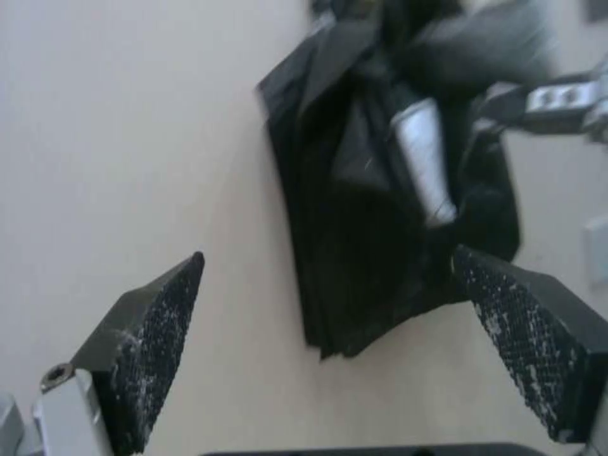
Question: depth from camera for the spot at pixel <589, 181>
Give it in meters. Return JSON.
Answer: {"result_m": 0.538}

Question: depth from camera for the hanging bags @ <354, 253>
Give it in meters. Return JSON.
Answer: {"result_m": 0.375}

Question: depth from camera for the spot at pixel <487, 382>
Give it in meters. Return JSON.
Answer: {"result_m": 0.561}

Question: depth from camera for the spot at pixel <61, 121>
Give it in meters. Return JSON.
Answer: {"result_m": 0.355}

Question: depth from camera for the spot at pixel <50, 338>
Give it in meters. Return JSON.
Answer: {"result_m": 0.388}

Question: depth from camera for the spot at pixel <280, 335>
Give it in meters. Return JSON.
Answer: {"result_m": 0.464}

